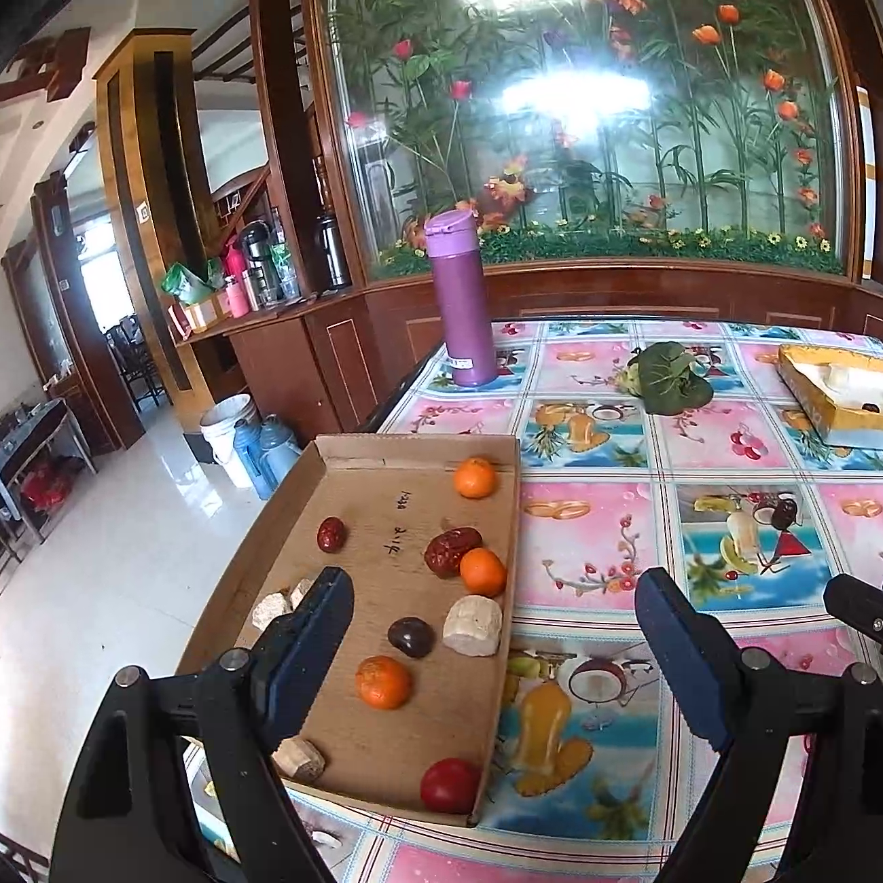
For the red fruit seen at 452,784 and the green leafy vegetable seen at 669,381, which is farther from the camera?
The green leafy vegetable.

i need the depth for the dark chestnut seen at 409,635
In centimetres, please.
23.0cm.

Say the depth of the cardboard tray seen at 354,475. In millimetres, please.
391mm.

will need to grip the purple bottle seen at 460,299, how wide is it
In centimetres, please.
5.9cm.

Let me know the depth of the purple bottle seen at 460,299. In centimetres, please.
47.4cm.

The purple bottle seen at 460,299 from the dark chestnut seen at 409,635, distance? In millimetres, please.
383mm.

